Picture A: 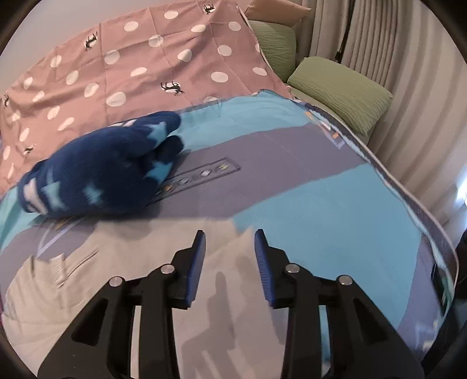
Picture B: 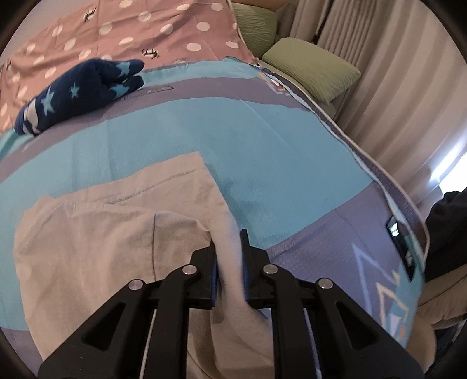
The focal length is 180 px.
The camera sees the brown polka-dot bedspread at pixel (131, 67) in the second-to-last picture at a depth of 0.507 metres.
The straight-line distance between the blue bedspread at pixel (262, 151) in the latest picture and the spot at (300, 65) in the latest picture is 0.804 metres.
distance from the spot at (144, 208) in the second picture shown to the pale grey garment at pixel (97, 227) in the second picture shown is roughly 0.047 metres
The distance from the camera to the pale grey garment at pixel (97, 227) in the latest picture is 0.114 metres.
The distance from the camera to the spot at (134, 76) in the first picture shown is 0.497 metres.
